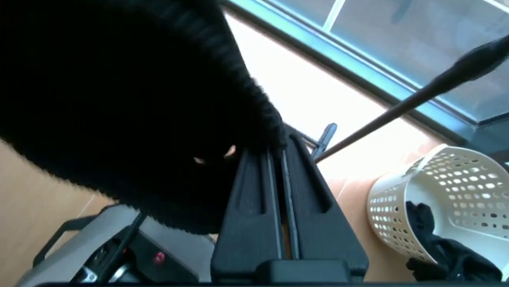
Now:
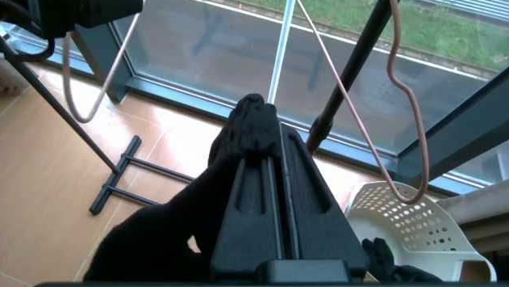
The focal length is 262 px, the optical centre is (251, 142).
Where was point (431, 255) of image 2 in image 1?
[482, 237]
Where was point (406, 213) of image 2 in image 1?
[470, 187]
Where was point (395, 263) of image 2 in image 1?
[434, 233]
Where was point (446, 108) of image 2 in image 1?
out of view
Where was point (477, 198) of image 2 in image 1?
out of view
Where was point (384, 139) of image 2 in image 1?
[469, 101]
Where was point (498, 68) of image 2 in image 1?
out of view
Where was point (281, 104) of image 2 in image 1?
[359, 32]
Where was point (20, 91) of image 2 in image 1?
out of view
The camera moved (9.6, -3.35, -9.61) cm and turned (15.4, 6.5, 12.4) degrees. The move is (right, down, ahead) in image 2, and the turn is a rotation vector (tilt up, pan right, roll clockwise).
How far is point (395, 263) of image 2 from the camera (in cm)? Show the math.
In image 1: (434, 233)
Lens distortion: small
Without the rotation = (434, 233) rotated by (-15.4, -6.5, -12.4) degrees = (433, 268)
Shift in x = 433 - 395 = 38 px
Pixels from centre = 433 - 251 = 182 px
Depth = (focal length * move right - pixels from centre * move ahead) / shift = (262 * 9.6 - 182 * (-9.61)) / 38 = (2515.2 - (-1749.02)) / 38 = 4264.22 / 38 = 112.2 cm
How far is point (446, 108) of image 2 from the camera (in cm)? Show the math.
In image 1: out of view, so can't triangulate
Depth by eye ≈ 97.5 cm
